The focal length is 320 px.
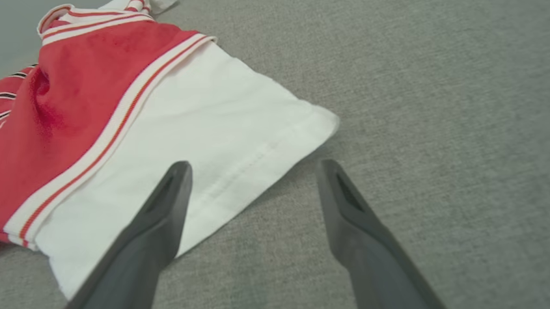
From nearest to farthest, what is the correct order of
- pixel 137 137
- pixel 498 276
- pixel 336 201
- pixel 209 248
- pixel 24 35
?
pixel 336 201 < pixel 498 276 < pixel 209 248 < pixel 137 137 < pixel 24 35

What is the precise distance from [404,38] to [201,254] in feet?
0.503

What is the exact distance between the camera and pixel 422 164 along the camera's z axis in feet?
0.443

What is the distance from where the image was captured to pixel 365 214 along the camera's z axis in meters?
0.085

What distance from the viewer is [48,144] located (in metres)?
0.176

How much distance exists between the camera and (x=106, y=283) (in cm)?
6.3

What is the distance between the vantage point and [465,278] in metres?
0.111

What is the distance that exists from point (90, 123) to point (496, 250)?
0.206 m

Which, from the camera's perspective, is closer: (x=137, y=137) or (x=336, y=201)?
(x=336, y=201)

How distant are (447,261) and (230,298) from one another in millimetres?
77

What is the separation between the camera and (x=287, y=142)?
0.137m

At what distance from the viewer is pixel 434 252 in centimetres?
11.7

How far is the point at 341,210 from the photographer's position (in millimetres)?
86

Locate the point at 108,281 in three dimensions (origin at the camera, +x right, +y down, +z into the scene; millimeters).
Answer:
(-34, 26, 63)

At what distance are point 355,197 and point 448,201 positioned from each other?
2.16 inches

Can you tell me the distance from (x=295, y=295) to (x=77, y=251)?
0.094 meters

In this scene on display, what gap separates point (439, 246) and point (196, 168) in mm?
100

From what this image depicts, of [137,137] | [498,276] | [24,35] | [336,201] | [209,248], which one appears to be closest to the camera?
[336,201]

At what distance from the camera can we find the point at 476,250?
115 millimetres

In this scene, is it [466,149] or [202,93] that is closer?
[466,149]

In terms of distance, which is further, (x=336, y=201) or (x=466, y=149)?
(x=466, y=149)

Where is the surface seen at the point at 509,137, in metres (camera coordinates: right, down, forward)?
(0.092, -0.007, 0.134)

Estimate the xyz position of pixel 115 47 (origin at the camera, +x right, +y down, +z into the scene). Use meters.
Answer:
(-0.112, -0.076, 0.213)
